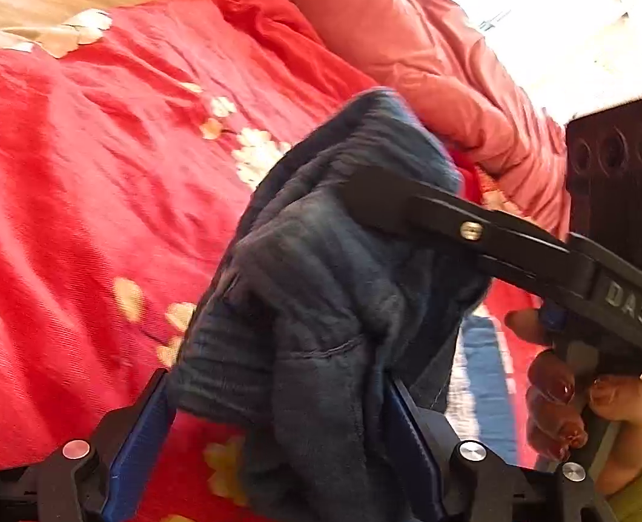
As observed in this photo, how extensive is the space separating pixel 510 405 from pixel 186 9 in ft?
1.704

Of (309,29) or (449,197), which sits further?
(309,29)

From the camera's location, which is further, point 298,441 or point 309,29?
point 309,29

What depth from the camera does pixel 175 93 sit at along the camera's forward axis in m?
0.227

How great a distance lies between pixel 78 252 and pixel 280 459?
10.5 centimetres

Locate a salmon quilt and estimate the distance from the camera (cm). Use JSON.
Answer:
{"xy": [365, 21], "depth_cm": 51.4}

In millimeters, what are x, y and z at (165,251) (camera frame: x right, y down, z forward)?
(-69, -5, 157)

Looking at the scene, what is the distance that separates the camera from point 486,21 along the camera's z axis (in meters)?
2.743

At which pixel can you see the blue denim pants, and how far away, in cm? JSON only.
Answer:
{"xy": [323, 312], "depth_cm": 9.9}

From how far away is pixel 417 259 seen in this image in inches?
4.37

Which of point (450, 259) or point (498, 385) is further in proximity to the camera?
point (498, 385)

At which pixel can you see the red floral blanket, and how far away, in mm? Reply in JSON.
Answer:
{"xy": [1, 239], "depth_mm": 97}

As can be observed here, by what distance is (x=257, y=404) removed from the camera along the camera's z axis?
10.4 cm

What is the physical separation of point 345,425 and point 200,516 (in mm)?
63

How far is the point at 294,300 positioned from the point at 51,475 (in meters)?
0.074

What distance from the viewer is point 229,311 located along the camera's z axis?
0.104 meters

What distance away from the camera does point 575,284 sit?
0.271ft

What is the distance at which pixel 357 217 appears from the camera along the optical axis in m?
0.105

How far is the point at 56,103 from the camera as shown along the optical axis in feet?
0.461

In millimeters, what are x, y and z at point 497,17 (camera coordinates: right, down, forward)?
(1727, -2281, 2683)
